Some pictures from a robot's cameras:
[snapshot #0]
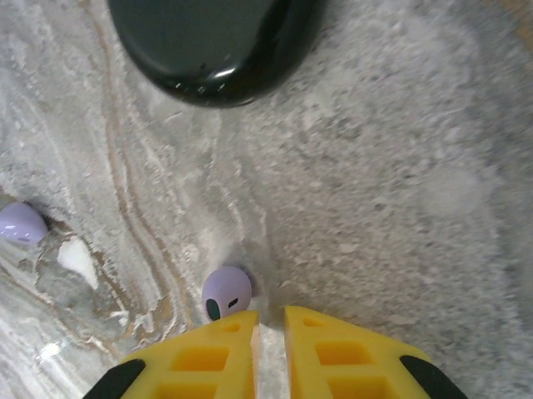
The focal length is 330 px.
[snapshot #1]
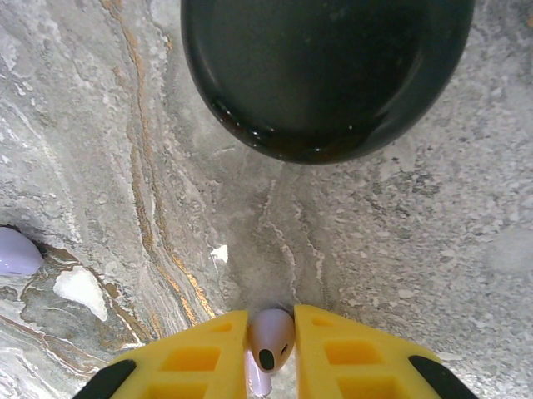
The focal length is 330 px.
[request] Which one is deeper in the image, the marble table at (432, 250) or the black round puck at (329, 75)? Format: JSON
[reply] {"value": "marble table"}
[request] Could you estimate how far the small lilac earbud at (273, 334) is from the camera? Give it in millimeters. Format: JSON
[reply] {"value_mm": 82}
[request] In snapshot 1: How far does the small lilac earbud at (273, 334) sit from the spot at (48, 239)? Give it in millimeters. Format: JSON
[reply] {"value_mm": 79}
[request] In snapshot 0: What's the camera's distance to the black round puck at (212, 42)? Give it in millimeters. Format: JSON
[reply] {"value_mm": 62}
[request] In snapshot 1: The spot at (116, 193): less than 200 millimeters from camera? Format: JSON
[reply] {"value": true}
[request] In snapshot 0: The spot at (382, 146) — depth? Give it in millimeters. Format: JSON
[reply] {"value_mm": 74}
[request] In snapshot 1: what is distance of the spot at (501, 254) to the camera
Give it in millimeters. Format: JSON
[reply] {"value_mm": 76}
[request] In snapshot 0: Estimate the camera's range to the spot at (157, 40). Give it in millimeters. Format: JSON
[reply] {"value_mm": 66}
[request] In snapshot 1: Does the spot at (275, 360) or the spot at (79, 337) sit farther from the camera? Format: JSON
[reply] {"value": "spot at (79, 337)"}
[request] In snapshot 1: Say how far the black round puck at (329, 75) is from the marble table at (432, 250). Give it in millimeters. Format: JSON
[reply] {"value_mm": 52}
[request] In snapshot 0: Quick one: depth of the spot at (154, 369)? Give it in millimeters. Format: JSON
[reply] {"value_mm": 61}
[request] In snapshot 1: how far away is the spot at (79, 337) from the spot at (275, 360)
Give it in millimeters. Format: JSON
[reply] {"value_mm": 81}
